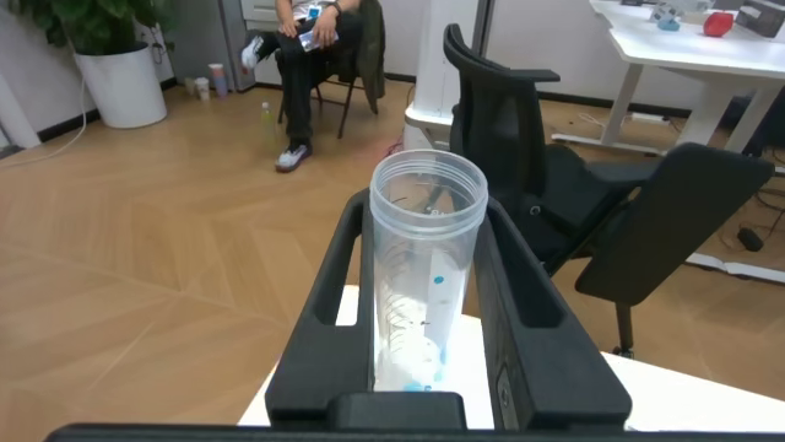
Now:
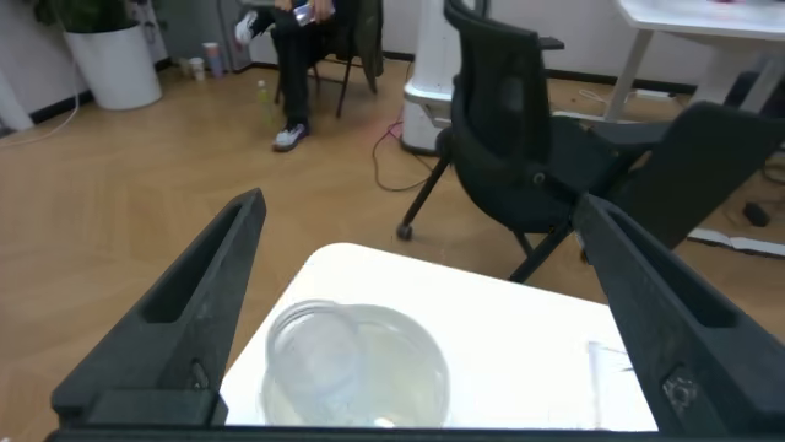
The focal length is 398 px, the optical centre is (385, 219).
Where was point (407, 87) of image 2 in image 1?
[408, 111]
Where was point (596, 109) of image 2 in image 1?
[594, 132]
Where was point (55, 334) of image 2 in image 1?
[57, 354]
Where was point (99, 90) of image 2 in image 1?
[107, 109]
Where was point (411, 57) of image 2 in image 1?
[412, 79]
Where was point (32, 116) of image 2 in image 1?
[40, 134]
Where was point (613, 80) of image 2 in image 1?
[610, 104]
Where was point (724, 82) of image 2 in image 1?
[715, 112]
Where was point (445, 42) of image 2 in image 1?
[445, 69]
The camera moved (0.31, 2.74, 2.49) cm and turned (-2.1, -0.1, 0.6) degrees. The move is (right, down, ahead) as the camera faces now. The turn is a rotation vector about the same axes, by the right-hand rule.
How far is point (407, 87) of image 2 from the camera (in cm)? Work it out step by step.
Match in image 1: (408, 111)
Lens distortion: small
With the camera's turn undone = (408, 111) rotated by (2.1, 0.1, -0.6) degrees = (408, 95)
Disparity in y = 95 - 87 = 8 px, too small to triangulate
Estimated depth ≈ 177.1 cm
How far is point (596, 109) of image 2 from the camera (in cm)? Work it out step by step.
Match in image 1: (594, 132)
Lens distortion: small
With the camera's turn undone = (594, 132) rotated by (2.1, 0.1, -0.6) degrees = (596, 114)
Disparity in y = 114 - 109 = 5 px, too small to triangulate
Estimated depth ≈ 237.8 cm
